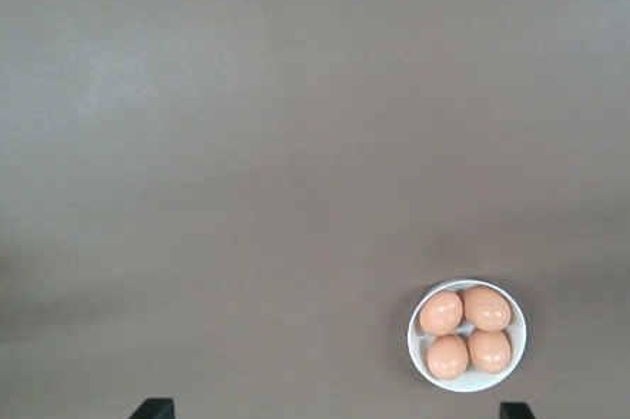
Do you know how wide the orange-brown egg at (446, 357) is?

Roughly 4.1 cm

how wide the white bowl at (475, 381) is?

Roughly 11.9 cm

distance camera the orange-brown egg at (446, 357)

Roughly 54.7 cm

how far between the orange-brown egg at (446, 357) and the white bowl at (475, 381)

Roughly 4.5 cm

